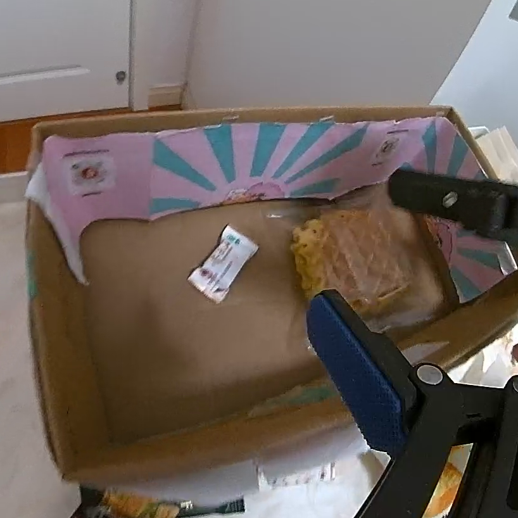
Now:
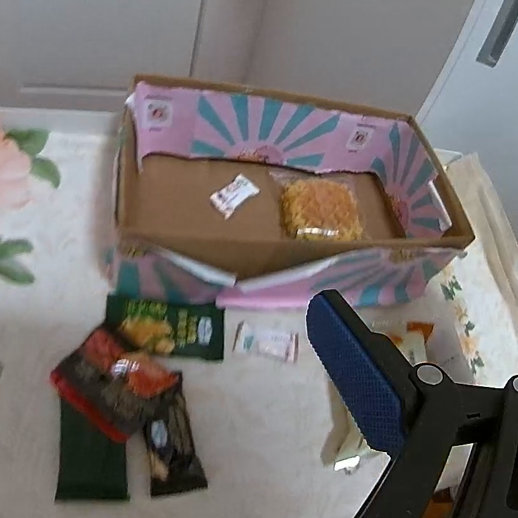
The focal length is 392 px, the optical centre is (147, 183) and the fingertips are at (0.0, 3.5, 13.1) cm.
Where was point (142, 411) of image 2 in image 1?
out of view
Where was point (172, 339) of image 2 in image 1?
[174, 506]
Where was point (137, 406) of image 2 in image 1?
out of view
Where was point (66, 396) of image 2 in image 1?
out of view
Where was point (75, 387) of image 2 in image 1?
out of view
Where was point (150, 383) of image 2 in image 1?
out of view
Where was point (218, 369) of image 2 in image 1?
out of view
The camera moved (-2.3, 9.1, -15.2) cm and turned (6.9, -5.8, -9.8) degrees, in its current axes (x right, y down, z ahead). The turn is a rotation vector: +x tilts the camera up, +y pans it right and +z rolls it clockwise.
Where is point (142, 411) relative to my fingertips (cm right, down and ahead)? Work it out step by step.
Match in image 1: out of view, so can't triangulate
Estimated depth ≈ 25.9 cm
Right of the camera ≈ -0.4 cm
Down from the camera ≈ 17.2 cm
Offset = (right, down, depth) - fingertips = (-0.4, 17.2, 25.9) - (0.0, 3.5, 13.1) = (-0.4, 13.7, 12.8) cm
Would the fingertips close on that exact spot? no
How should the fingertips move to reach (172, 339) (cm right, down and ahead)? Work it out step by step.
Match in image 1: (174, 506)
Lens distortion: too large to triangulate
Estimated depth ≈ 31.1 cm
Right of the camera ≈ 2.1 cm
Down from the camera ≈ 13.1 cm
Offset = (right, down, depth) - fingertips = (2.1, 13.1, 31.1) - (0.0, 3.5, 13.1) = (2.1, 9.6, 18.0) cm
Would the fingertips close on that exact spot? no
